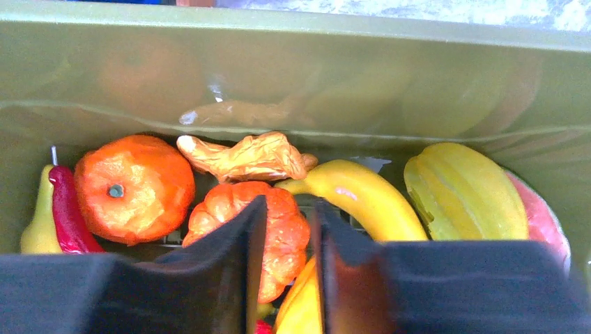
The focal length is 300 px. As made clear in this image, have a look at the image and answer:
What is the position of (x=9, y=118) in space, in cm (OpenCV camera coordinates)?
(-13.6, -2.2, 13.9)

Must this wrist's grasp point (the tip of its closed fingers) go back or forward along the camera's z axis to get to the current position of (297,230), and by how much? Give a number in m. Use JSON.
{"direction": "forward", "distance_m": 0.038}

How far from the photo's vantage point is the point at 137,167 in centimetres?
17.8

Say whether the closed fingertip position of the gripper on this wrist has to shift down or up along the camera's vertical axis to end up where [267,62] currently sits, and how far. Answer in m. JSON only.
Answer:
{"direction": "up", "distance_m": 0.058}

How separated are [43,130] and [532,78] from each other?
232 mm

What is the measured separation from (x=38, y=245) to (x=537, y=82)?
0.26 meters

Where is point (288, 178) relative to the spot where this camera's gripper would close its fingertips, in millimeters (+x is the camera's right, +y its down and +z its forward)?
(-3, -10, 63)

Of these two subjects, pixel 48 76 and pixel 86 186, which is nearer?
pixel 48 76

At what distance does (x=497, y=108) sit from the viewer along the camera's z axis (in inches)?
5.98

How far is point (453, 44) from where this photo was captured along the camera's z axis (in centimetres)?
10.1

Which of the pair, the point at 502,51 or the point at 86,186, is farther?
the point at 86,186

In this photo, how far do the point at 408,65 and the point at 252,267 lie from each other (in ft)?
0.32

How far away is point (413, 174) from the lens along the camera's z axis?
20.6 cm

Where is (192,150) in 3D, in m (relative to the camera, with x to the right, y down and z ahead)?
(-0.073, -0.010, 0.203)

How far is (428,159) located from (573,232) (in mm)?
108

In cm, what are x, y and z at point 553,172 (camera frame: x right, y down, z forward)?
(16.8, 0.4, 19.9)

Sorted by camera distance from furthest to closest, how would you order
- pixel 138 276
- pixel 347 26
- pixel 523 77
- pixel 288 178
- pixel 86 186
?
pixel 288 178 > pixel 86 186 > pixel 523 77 > pixel 347 26 > pixel 138 276

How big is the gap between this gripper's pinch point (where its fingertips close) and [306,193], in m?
0.06

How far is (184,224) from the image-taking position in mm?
204

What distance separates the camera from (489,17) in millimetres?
285

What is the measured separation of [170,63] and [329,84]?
0.215ft

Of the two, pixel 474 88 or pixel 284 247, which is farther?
pixel 284 247

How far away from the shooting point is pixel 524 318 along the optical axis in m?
0.03

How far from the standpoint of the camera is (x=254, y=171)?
20.5 cm

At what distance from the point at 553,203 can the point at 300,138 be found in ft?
0.60

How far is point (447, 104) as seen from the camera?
0.15 meters

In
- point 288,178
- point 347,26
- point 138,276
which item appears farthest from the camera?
point 288,178
